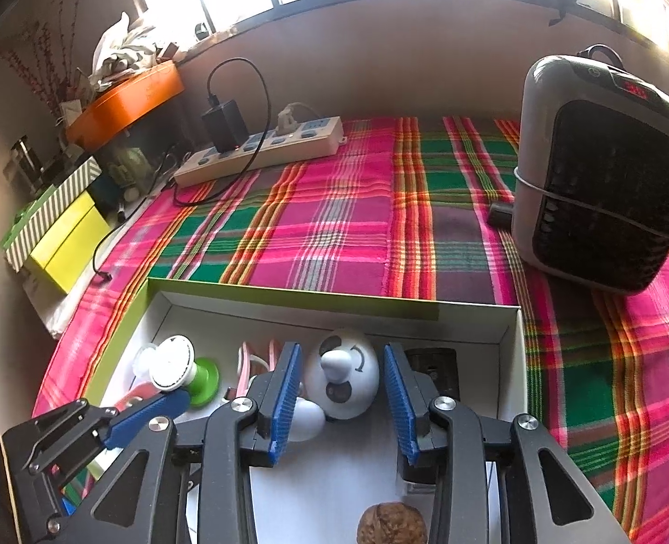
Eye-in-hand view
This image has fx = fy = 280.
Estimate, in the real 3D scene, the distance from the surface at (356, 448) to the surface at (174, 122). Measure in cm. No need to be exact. 59 cm
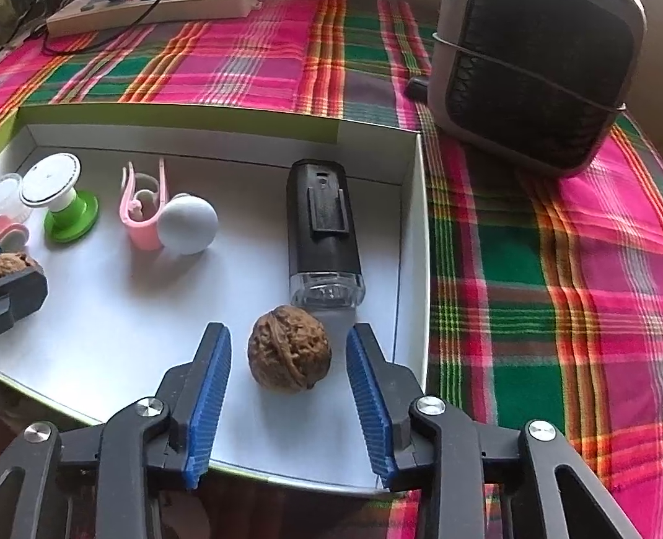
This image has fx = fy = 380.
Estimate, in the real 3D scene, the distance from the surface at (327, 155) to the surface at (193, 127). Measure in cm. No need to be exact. 7 cm
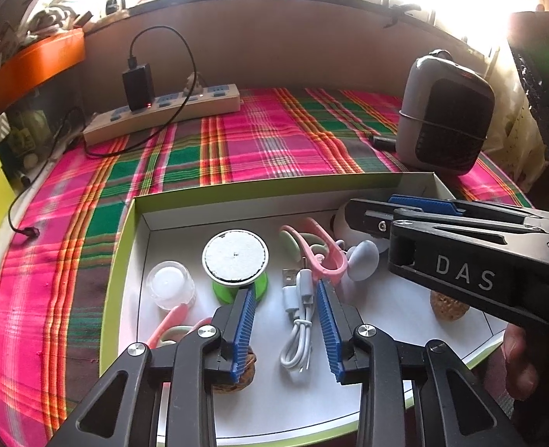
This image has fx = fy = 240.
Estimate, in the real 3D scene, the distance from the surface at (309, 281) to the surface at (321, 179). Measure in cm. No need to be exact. 7 cm
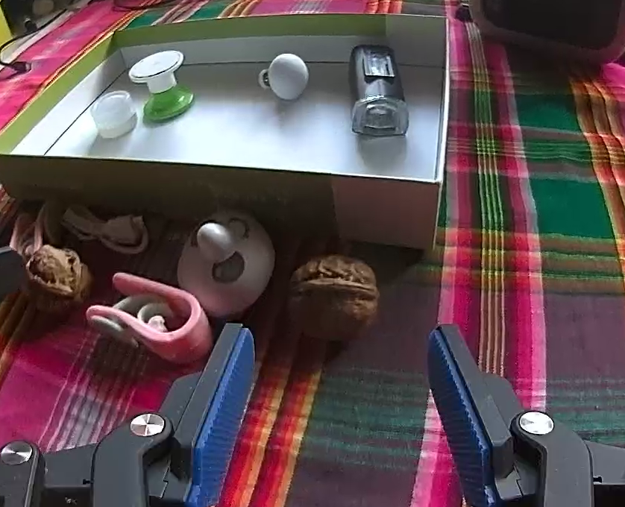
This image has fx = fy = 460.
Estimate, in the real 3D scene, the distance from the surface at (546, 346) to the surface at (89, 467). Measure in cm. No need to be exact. 14 cm
